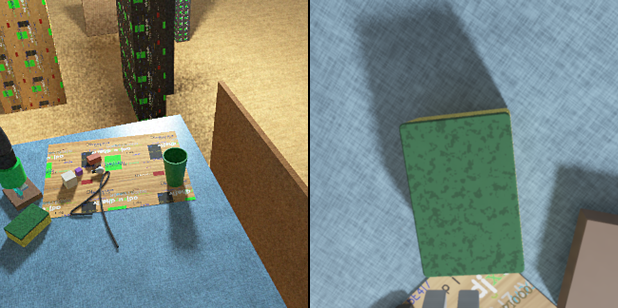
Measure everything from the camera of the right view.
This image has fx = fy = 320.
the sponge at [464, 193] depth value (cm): 20
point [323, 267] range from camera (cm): 27
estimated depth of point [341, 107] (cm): 24
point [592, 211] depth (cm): 23
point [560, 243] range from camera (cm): 24
